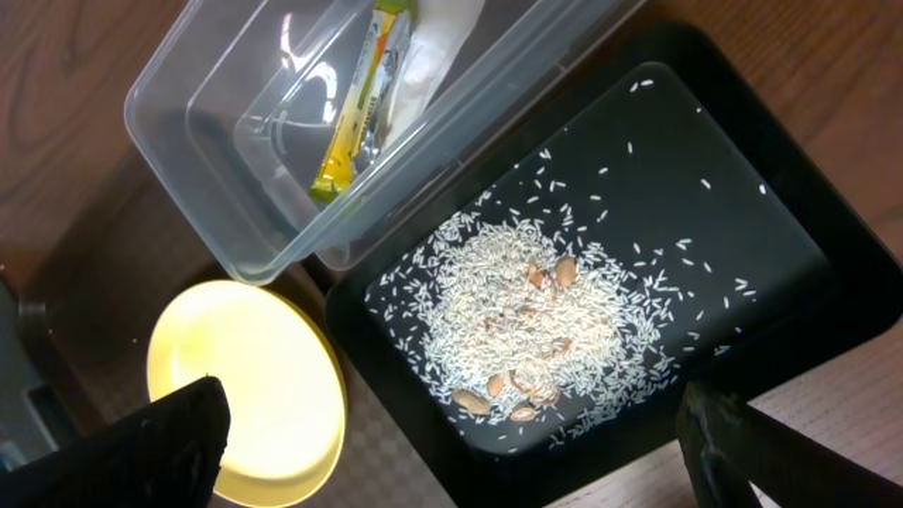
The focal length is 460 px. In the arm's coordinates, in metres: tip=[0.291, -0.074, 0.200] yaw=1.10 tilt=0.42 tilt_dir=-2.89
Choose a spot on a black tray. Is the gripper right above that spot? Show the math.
Black tray: pixel (797, 246)
Where the gripper would land: (541, 270)
Gap right in the picture ≈ 0.138 m
Gap up in the picture ≈ 0.020 m
Picture right, in the arm's axes = (cos(yaw), sin(yaw)) = (cos(1.10), sin(1.10)) = (0.454, 0.891)
Picture up, in the arm's axes = (-sin(yaw), cos(yaw)) = (-0.891, 0.454)
Move = gap right × picture right + gap up × picture up = 0.138 × (0.454, 0.891) + 0.020 × (-0.891, 0.454) = (0.045, 0.132) m
New position = tip + move = (0.291, -0.074) + (0.045, 0.132) = (0.336, 0.058) m
Distance to move = √(0.045² + 0.132²) = 0.139 m
Lined up (within 0.02 m)? 0.139 ≥ 0.02, so no
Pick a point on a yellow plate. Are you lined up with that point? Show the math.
Yellow plate: pixel (233, 333)
Where the gripper would land: (541, 270)
Gap right in the picture ≈ -0.243 m
Gap up in the picture ≈ -0.064 m
Picture right, in the arm's axes = (cos(yaw), sin(yaw)) = (cos(1.10), sin(1.10)) = (0.454, 0.891)
Picture up, in the arm's axes = (-sin(yaw), cos(yaw)) = (-0.891, 0.454)
Move = gap right × picture right + gap up × picture up = -0.243 × (0.454, 0.891) + (-0.064) × (-0.891, 0.454) = (-0.053, -0.246) m
New position = tip + move = (0.291, -0.074) + (-0.053, -0.246) = (0.238, -0.320) m
Distance to move = √((-0.053)² + (-0.246)²) = 0.252 m
Lined up (within 0.02 m)? 0.252 ≥ 0.02, so no
